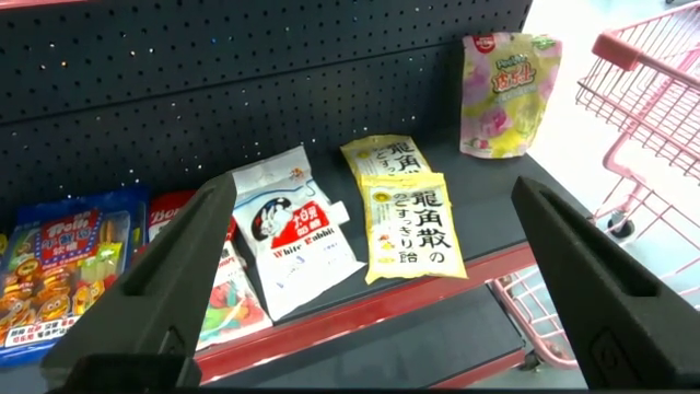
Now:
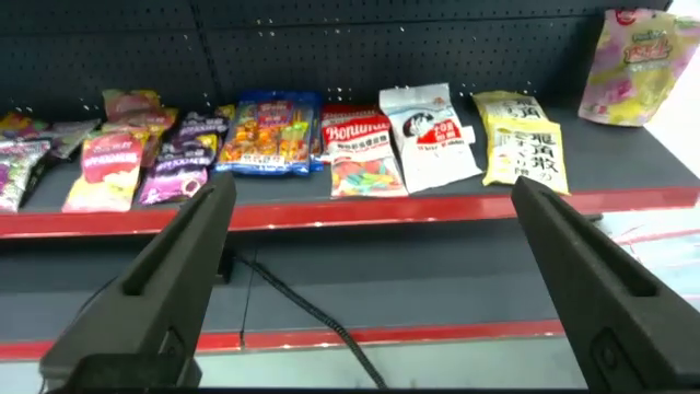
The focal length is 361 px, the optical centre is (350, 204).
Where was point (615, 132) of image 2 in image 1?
[500, 166]
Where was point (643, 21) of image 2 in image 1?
[503, 46]
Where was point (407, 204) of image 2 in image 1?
[273, 338]
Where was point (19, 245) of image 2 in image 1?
out of view
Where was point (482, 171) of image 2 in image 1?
[364, 263]
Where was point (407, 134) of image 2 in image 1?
[258, 236]
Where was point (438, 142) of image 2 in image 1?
[300, 239]
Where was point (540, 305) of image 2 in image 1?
[466, 352]
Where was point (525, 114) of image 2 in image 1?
[403, 166]
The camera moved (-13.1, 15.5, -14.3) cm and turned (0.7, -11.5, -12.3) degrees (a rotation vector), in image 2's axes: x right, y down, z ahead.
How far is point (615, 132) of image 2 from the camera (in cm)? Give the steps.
Same point in image 1: (500, 166)
Lens distortion: small
Without the rotation = (500, 166) rotated by (-0.7, 11.5, 12.3) degrees = (598, 211)
Shift in y = 211 - 132 = 79 px
Pixels from centre = 211 - 204 = 7 px
Depth = (focal length · move down - pixels from centre · move ahead) / shift = (361 · 15.5 - 7 · (-14.3)) / 79 = (5595.5 - (-100.1)) / 79 = 5695.6 / 79 = 72.1 cm
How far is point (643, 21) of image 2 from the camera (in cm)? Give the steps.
Same point in image 1: (503, 46)
Lens distortion: small
Without the rotation = (503, 46) rotated by (-0.7, 11.5, 12.3) degrees = (632, 80)
Shift in y = 80 - 21 = 59 px
Pixels from centre = 80 - 204 = -124 px
Depth = (focal length · move down - pixels from centre · move ahead) / shift = (361 · 15.5 - (-124) · (-14.3)) / 59 = (5595.5 - 1773.2) / 59 = 3822.3 / 59 = 64.8 cm
